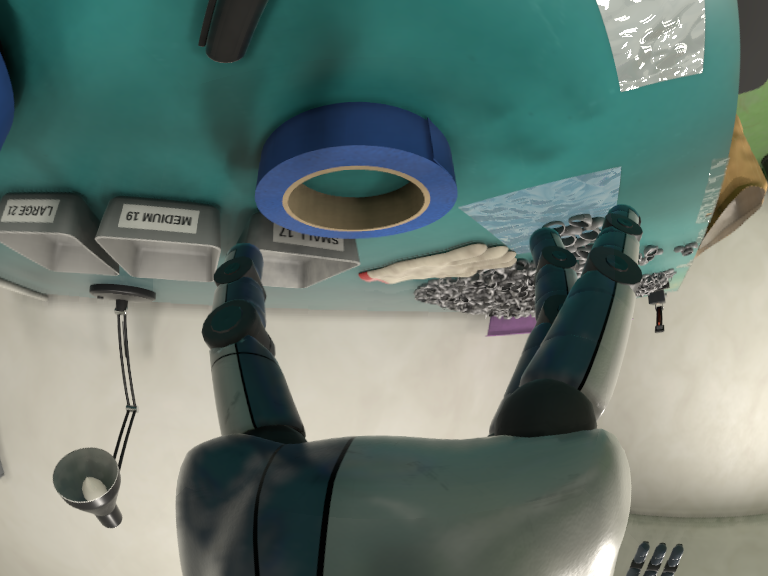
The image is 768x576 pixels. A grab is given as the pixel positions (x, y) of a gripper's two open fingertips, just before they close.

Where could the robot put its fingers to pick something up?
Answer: [[384, 176], [456, 94]]

